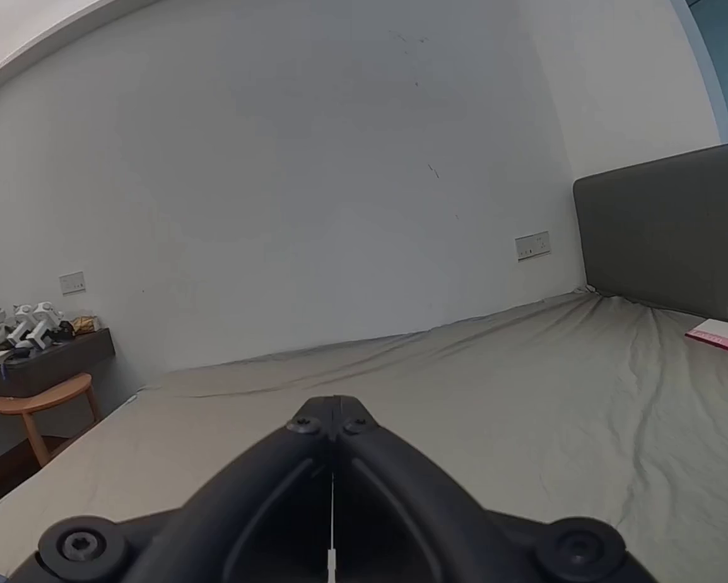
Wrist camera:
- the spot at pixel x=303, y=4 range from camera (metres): 1.27
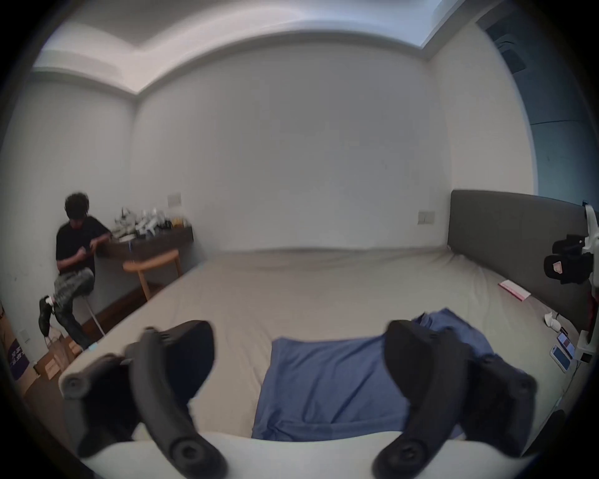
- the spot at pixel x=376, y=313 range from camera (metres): 0.59
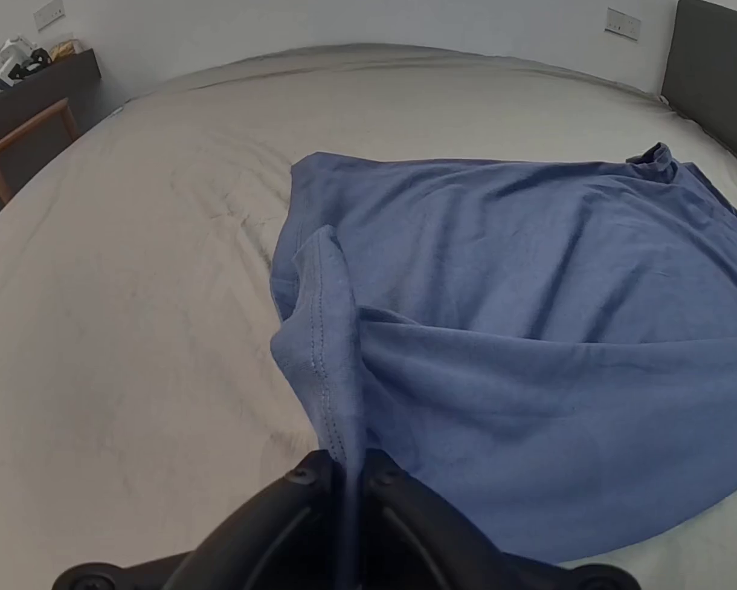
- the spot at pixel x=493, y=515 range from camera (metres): 0.14
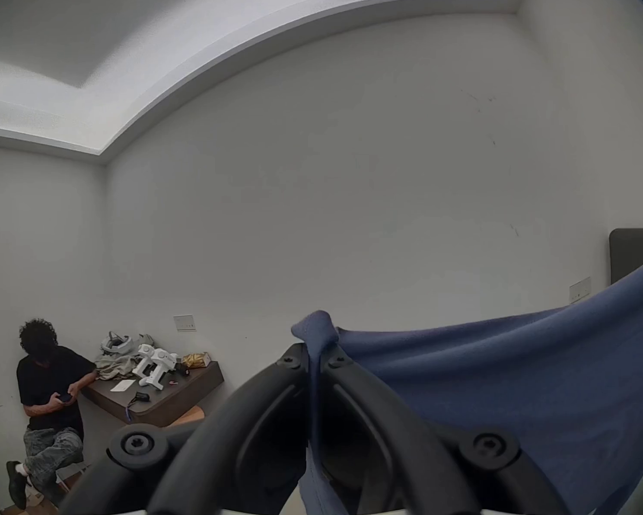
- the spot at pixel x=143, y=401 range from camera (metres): 0.83
